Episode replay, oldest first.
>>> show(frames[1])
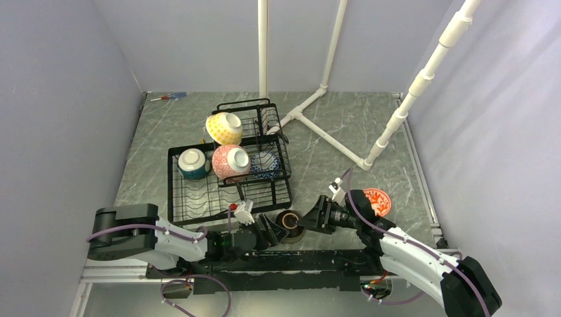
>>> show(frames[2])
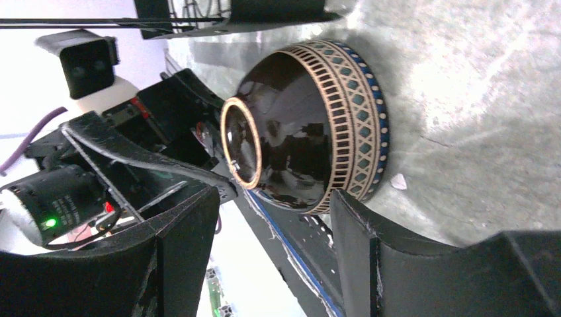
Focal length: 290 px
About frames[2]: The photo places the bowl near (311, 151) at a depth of fourteen centimetres.
